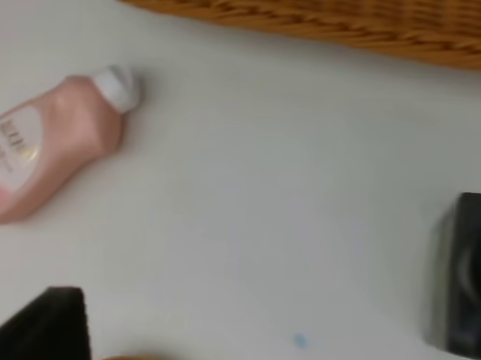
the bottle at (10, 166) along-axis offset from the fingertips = 9.8 inches
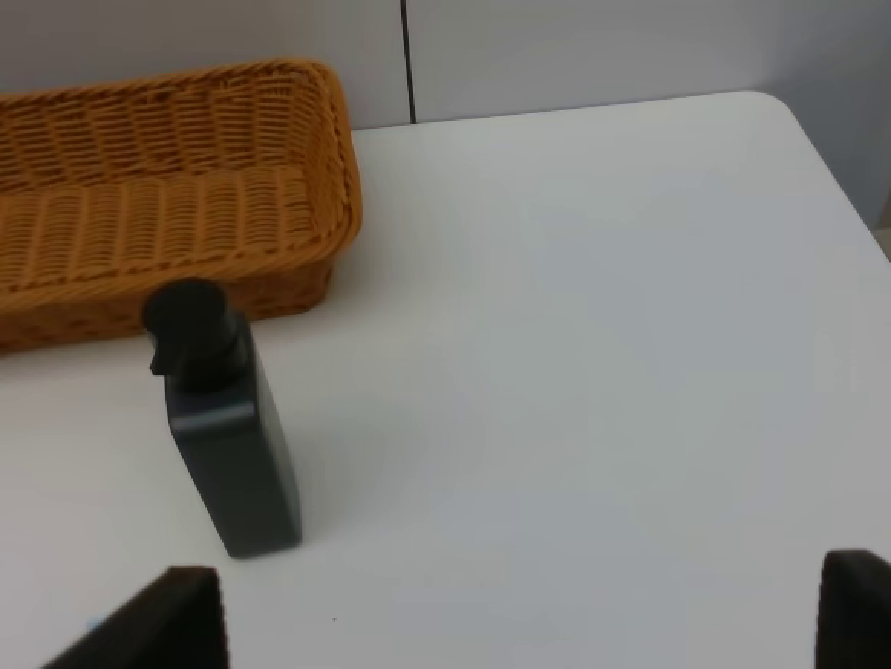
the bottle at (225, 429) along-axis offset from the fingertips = 8.7 inches
